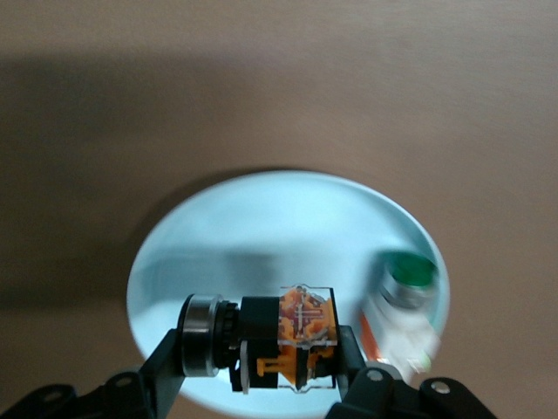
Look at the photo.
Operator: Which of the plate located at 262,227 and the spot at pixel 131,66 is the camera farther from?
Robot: the plate located at 262,227
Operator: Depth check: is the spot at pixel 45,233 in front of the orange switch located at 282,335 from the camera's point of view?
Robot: no
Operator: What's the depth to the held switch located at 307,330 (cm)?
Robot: approx. 13 cm
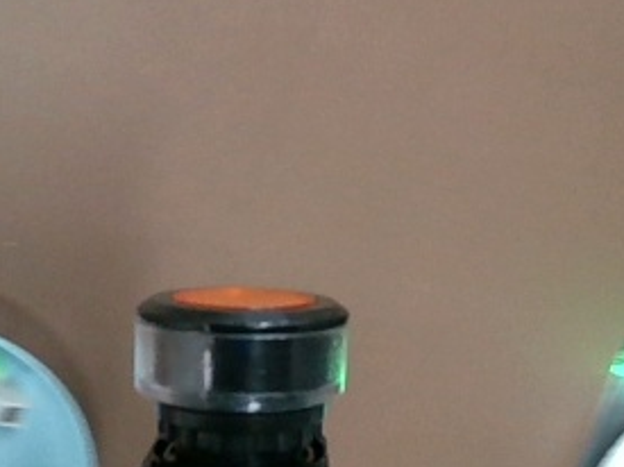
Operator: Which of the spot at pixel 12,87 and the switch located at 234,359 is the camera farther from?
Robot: the spot at pixel 12,87
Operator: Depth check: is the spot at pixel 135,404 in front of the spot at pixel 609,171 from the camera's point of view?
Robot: yes
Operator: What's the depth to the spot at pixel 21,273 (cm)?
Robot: approx. 39 cm
